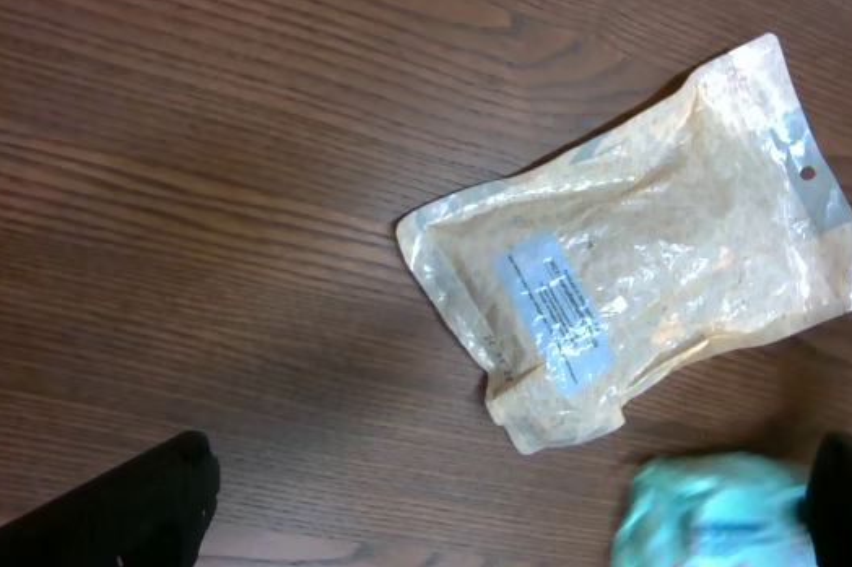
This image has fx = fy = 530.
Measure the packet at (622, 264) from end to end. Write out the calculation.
Physical size ≈ 22.1 cm
Edges: (464, 344), (824, 164)
Size in pixels = √((824 − 464)² + (344 − 164)²) = 402 px
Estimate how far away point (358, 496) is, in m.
0.27
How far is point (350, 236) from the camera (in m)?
0.26
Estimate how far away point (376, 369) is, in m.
0.27
